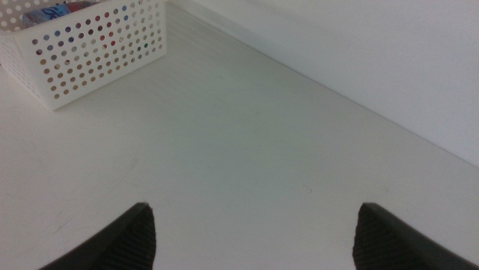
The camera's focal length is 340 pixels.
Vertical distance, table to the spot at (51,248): 0.0 cm.
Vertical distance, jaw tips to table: 27.7 cm.
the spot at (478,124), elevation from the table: 6.4 cm.
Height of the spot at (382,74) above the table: 7.2 cm.
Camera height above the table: 38.5 cm.
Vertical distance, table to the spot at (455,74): 11.9 cm.
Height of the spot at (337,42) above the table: 9.0 cm.
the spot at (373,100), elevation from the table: 2.1 cm.
